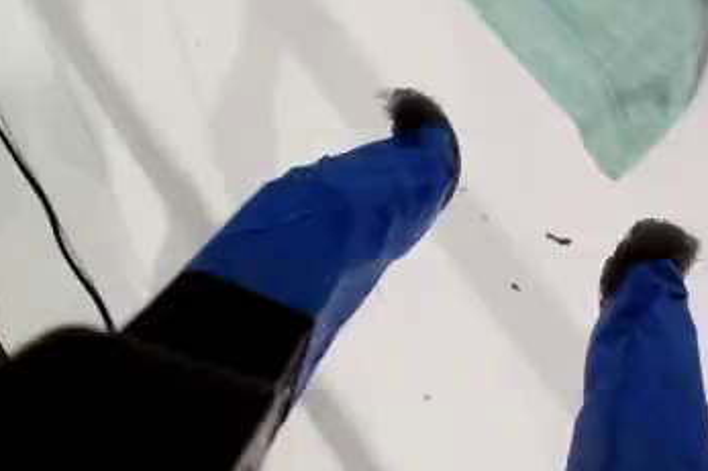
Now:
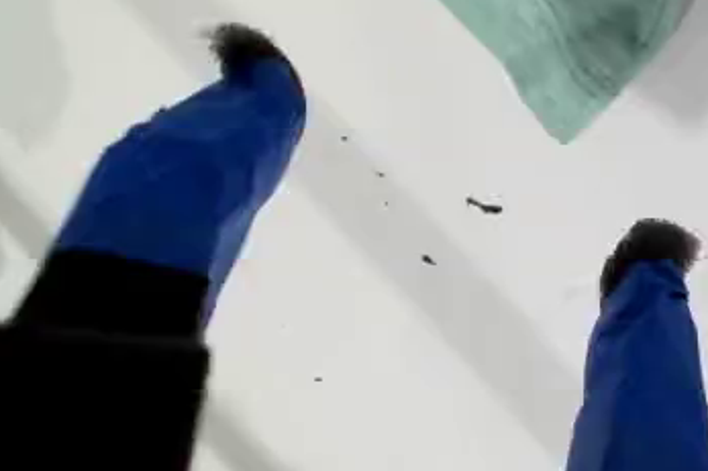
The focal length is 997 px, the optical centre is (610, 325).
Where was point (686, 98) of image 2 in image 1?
out of view
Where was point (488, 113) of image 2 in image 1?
[565, 161]
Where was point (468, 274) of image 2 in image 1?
[545, 298]
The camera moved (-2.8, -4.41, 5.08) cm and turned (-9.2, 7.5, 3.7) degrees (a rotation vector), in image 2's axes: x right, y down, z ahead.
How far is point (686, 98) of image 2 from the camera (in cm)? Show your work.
In image 1: out of view, so can't triangulate
Estimated depth ~ 20.1 cm
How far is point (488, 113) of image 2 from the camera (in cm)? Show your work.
In image 1: (565, 161)
Lens distortion: small
With the camera's turn undone = (565, 161) rotated by (9.2, -7.5, -3.7) degrees = (411, -6)
Disparity in y = -6 - 113 = -119 px
Pixels from centre = -6 - 325 = -331 px
Depth = (focal length * move down - pixels from centre * move ahead) / disparity = (997 * (-4.41) - (-331) * 5.08) / (-119) = (-4396.77 - (-1681.48)) / (-119) = -2715.29 / (-119) = 22.8 cm
